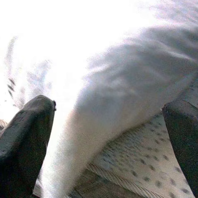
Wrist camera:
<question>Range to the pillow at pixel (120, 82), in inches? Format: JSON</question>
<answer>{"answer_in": 6}</answer>
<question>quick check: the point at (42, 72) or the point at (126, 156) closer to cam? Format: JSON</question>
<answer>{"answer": "point at (42, 72)"}</answer>
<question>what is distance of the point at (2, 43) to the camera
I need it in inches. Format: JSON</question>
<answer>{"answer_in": 10}</answer>
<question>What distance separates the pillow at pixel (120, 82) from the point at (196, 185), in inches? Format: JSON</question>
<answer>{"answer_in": 4}</answer>
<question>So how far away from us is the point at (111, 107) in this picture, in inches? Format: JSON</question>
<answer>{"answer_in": 6}</answer>
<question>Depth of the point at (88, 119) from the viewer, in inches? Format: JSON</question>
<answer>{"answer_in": 6}</answer>
